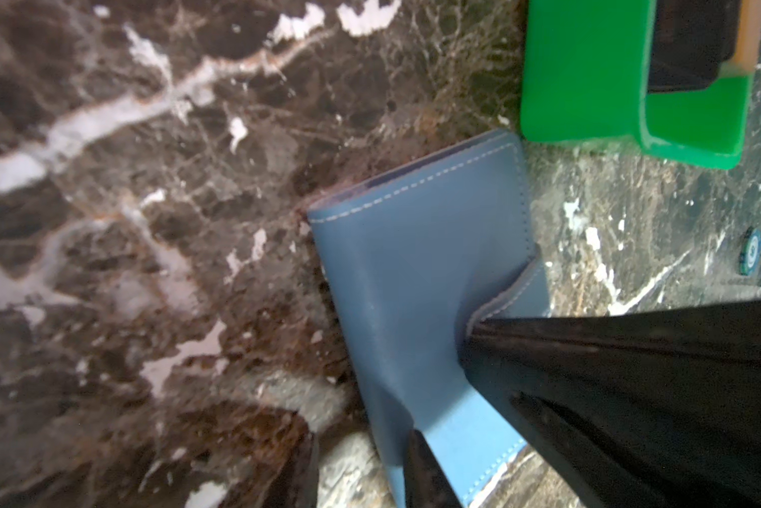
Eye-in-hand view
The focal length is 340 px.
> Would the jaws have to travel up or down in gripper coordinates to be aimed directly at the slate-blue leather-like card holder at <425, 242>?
up
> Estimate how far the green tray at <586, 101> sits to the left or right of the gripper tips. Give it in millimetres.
70 millimetres right
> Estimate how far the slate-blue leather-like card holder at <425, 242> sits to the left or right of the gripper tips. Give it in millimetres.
19 millimetres right
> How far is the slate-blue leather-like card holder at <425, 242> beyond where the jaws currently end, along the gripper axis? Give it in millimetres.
21 millimetres
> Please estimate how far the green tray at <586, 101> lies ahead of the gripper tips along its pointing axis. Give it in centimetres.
4.7 centimetres
